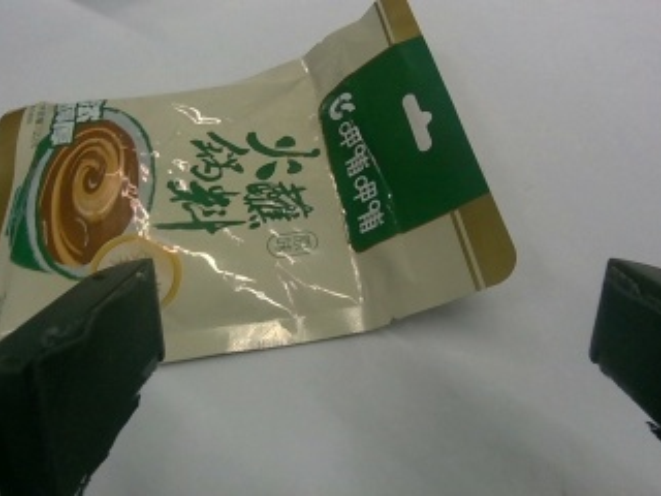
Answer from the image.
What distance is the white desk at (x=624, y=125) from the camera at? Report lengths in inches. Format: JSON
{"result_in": 7.3}
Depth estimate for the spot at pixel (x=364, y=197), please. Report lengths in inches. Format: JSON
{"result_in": 6.2}
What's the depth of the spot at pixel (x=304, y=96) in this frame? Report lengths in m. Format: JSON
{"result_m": 0.191}
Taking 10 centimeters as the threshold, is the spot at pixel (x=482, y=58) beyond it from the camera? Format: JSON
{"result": true}
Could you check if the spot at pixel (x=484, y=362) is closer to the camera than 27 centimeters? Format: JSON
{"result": true}
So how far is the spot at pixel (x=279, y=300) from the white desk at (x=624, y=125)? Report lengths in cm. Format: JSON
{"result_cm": 15.9}
